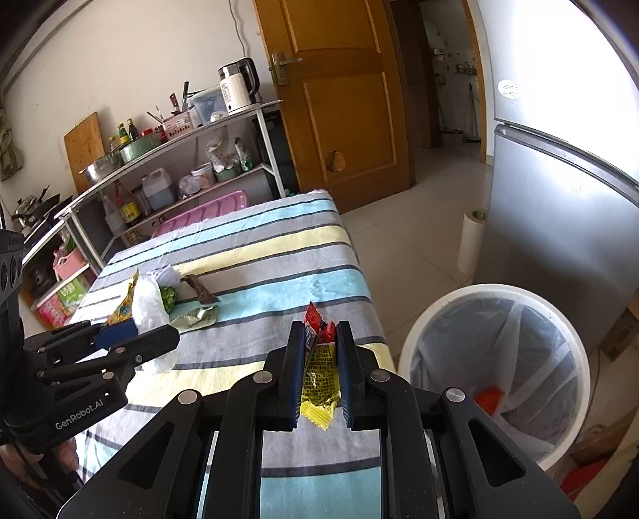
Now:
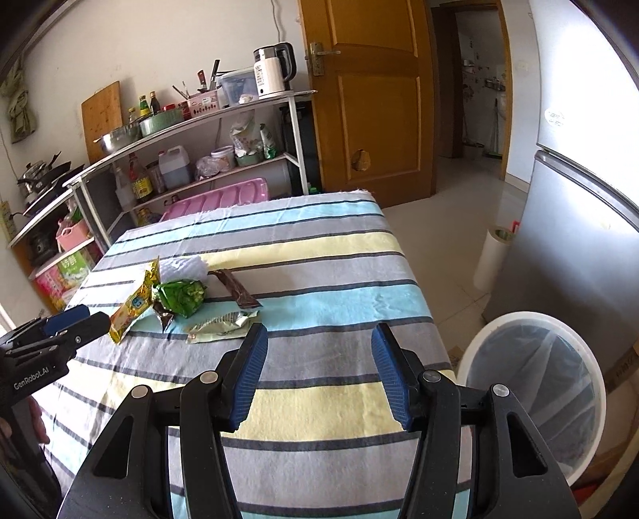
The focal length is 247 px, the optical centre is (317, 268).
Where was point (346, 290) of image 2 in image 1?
[288, 280]
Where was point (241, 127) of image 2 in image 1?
[216, 143]
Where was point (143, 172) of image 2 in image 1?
[129, 197]
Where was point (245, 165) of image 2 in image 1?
[225, 180]
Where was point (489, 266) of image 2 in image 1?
[470, 249]
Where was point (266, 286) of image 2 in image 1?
[225, 284]
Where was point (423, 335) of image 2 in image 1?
[356, 313]
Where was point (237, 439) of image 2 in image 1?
hidden
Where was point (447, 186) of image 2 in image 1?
[428, 175]
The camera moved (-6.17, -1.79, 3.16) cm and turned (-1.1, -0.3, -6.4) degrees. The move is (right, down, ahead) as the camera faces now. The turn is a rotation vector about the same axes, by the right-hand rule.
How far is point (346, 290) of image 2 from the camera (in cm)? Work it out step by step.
In image 1: (288, 280)
Lens distortion: small
Without the rotation = (288, 280) rotated by (1.1, 0.3, 6.4) degrees = (288, 272)
Parallax in x = 288 - 346 = -58 px
Pixels from centre = 288 - 317 = -29 px
Depth = (focal length * move right - pixels from centre * move ahead) / parallax = (247 * (-6.17) - (-29) * 3.16) / (-58) = (-1523.99 - (-91.64)) / (-58) = -1432.35 / (-58) = 24.7 cm
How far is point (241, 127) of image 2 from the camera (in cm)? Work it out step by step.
In image 1: (216, 143)
Lens distortion: too large to triangulate
Depth by eye: about 98.3 cm
